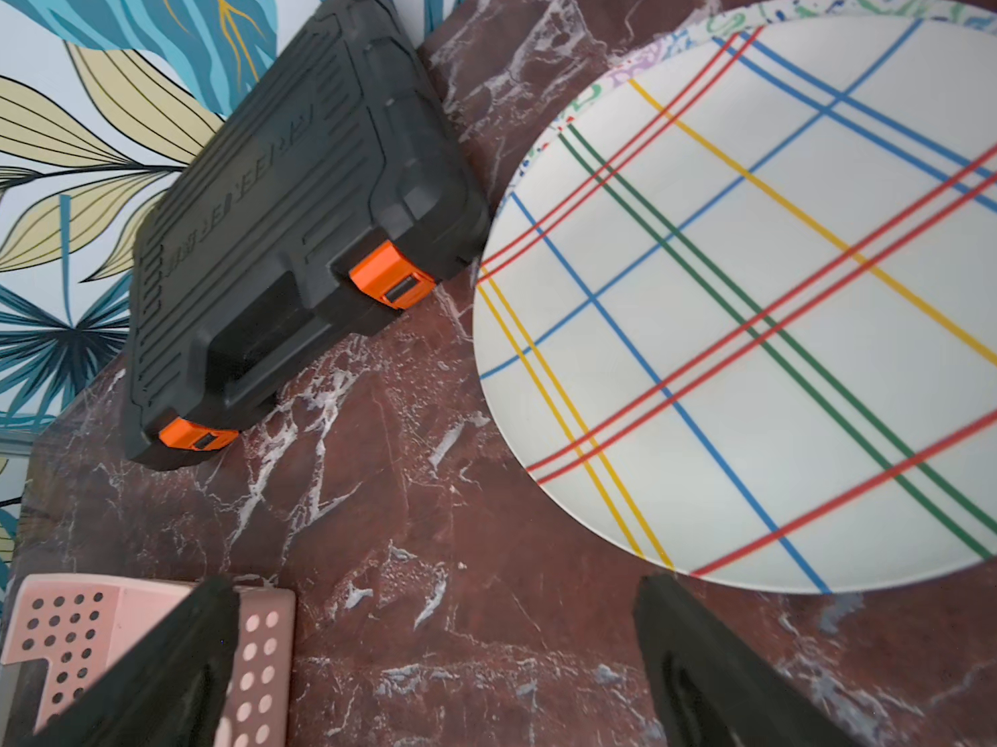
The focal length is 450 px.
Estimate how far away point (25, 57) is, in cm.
38.9
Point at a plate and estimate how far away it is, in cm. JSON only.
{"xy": [783, 307], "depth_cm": 20.4}
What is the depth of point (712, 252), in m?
0.228
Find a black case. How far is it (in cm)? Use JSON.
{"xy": [332, 167], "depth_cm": 31.7}
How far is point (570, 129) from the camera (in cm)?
28.7
